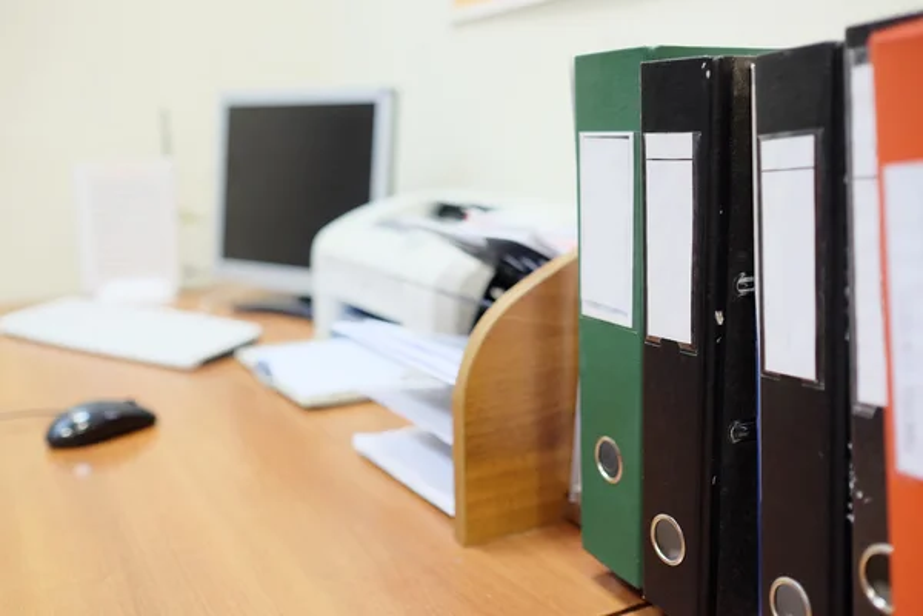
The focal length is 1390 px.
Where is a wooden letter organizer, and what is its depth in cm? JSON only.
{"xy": [517, 407], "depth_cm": 115.3}
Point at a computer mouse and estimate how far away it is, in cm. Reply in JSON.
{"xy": [97, 422], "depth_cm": 136.1}
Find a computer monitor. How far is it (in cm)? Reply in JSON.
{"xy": [294, 177], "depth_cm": 185.5}
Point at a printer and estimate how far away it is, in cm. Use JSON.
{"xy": [413, 259], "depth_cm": 140.4}
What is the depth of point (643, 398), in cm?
103.1
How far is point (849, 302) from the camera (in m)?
0.902
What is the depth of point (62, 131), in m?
2.109
